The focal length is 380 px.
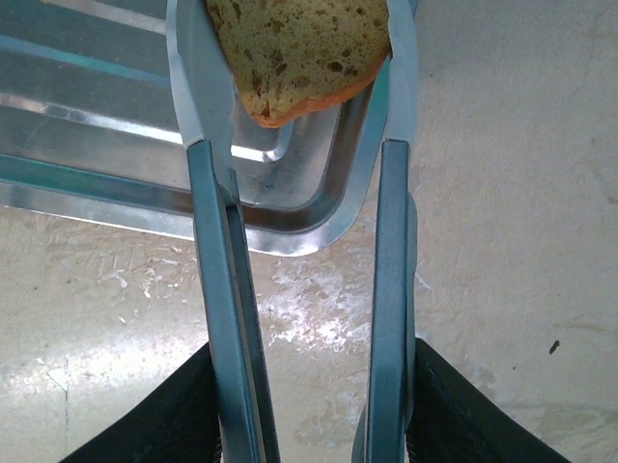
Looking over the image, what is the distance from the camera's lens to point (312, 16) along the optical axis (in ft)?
0.389

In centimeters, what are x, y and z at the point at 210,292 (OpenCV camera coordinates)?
(-2.1, 1.4, 8.2)

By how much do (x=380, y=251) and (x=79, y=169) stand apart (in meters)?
0.151

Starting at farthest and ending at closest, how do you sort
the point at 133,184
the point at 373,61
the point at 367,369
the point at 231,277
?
the point at 367,369 > the point at 133,184 > the point at 373,61 > the point at 231,277

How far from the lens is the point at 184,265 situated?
189mm

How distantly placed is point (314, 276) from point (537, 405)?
7.03 inches

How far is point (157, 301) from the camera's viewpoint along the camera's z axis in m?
0.191

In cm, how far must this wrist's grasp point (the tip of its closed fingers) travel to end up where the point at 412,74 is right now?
7.7

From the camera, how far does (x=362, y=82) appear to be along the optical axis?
0.124 m

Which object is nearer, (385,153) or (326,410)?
(385,153)

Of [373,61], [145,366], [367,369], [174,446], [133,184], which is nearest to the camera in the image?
[174,446]

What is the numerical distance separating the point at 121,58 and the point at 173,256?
0.091 metres

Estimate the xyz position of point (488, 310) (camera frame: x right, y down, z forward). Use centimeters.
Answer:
(10.5, 4.7, 22.1)

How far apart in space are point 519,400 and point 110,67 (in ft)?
0.975

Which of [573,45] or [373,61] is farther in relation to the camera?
[573,45]

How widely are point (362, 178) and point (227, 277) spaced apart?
0.377ft

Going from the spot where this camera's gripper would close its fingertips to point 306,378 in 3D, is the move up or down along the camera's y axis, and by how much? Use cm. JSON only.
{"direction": "down", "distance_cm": 5.3}

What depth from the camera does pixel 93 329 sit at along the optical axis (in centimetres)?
19.1

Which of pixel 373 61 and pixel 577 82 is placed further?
pixel 577 82

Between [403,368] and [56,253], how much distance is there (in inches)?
6.83

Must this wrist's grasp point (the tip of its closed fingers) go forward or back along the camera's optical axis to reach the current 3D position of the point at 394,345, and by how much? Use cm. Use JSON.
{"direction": "back", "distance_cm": 1.8}

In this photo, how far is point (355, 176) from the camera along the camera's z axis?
0.182m

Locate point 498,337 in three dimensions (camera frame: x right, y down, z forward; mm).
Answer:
(114, 65, 227)

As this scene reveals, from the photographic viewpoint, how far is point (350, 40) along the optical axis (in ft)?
0.391

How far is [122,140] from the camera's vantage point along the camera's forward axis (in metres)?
0.169

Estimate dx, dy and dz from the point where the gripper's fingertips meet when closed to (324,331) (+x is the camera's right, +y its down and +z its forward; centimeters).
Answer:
(0.7, 2.4, 11.4)

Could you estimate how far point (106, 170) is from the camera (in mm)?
171
